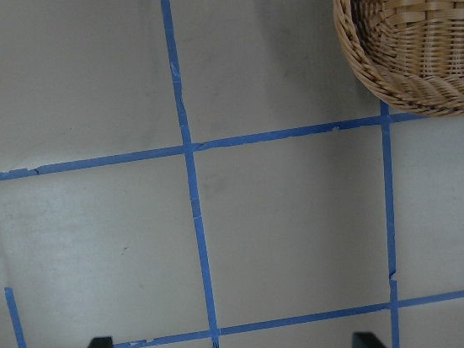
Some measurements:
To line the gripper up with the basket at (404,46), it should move 213mm right and 199mm up.
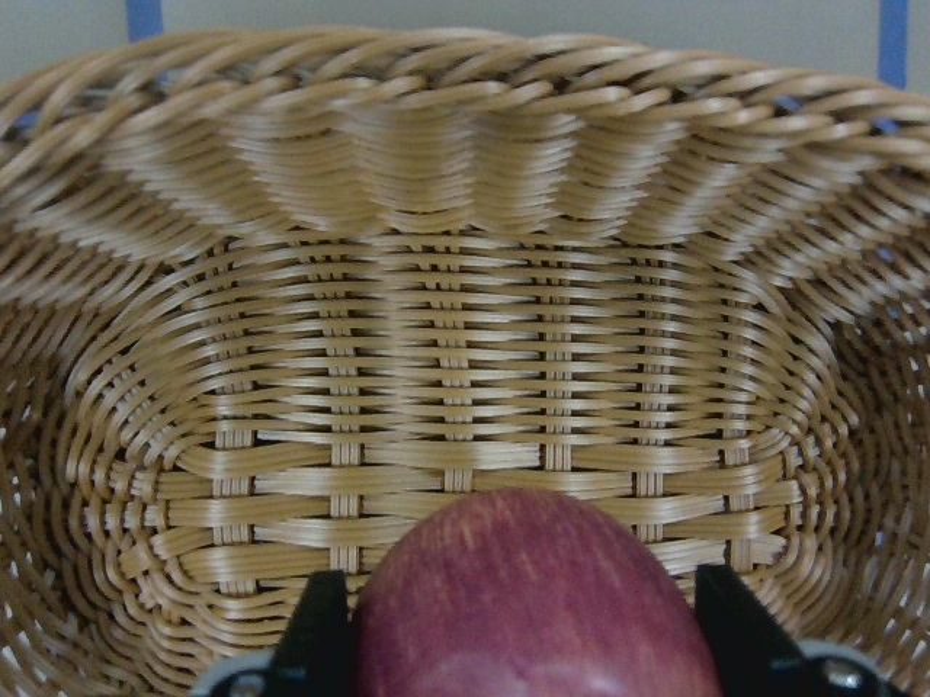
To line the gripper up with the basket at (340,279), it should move 49mm left and 73mm up.
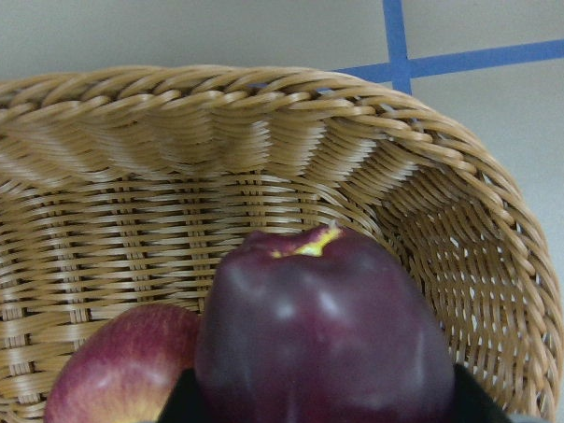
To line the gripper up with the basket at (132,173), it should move 88mm left and 76mm up.
